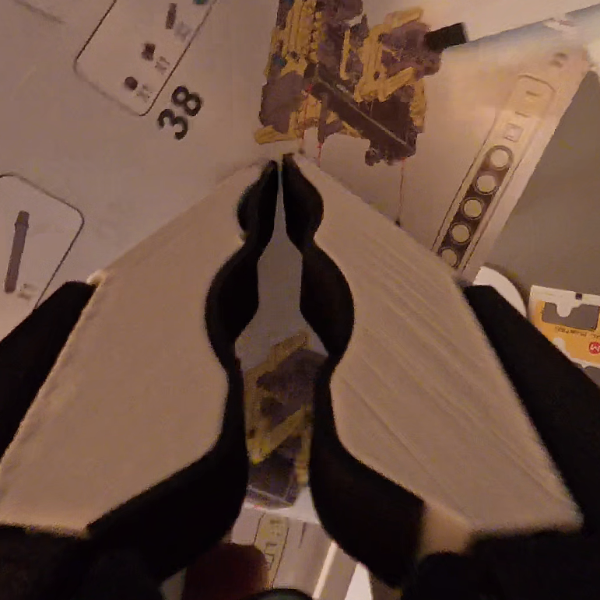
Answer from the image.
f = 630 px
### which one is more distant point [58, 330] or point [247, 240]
Point [247, 240] is farther.

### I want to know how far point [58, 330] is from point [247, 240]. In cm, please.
The distance is about 3.5cm.

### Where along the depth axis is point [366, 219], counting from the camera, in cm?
Roughly 11.2cm.

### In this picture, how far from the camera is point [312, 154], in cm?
14.9cm from the camera.

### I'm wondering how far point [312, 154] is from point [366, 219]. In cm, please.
Looks like 4.3cm.

